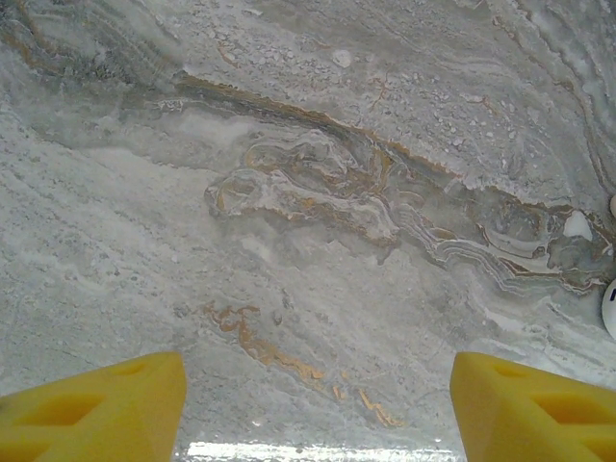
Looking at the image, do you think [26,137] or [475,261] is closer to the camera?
[26,137]

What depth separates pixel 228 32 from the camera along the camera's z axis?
19.9 centimetres

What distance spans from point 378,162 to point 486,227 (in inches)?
3.01

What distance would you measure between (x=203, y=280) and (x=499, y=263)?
0.169 metres

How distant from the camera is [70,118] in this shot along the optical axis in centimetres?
18.1

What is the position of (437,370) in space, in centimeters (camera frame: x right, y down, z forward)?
(7.0, 7.8, 21.2)

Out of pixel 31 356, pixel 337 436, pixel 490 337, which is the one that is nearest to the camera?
pixel 31 356

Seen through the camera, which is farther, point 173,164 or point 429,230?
point 429,230

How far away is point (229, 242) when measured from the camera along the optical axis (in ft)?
0.633

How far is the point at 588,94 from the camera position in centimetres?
24.4

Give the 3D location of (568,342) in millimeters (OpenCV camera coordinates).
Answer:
(158, 68, 230)

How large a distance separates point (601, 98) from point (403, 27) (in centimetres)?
14.3

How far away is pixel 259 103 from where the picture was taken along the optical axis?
0.657 ft

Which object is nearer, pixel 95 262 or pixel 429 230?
pixel 95 262

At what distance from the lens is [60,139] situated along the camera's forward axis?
0.180m

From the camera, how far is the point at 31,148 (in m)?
0.177

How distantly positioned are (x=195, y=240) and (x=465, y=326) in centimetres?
15.7

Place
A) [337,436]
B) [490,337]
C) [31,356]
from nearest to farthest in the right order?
[31,356], [337,436], [490,337]

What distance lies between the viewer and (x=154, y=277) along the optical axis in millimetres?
185

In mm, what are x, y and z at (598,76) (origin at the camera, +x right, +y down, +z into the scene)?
(189, -102, 247)

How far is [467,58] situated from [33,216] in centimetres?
25.1

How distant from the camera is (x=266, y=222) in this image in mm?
197
